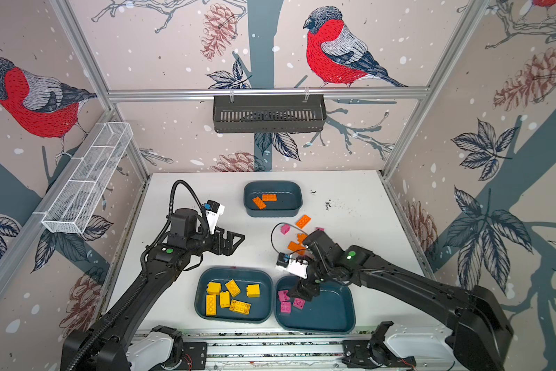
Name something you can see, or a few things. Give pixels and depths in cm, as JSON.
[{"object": "yellow square lego brick", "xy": [253, 290], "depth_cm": 85.0}, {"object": "yellow flat lego brick", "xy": [231, 286], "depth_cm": 87.6}, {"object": "yellow long lego brick", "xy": [211, 300], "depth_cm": 85.1}, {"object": "yellow tall lego brick", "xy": [224, 296], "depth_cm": 84.2}, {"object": "black hanging wire basket", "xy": [245, 114], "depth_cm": 110.3}, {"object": "aluminium mounting rail", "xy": [261, 356], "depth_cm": 75.4}]
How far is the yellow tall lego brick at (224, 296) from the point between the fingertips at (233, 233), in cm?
22.0
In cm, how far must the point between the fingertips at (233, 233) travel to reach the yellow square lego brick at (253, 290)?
21.2
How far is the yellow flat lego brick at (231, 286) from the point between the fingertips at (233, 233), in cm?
20.5
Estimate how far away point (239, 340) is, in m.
0.780
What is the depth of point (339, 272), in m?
0.587
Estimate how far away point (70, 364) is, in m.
0.368
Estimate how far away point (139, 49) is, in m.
0.875
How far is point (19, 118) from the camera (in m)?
0.637
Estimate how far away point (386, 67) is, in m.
0.919
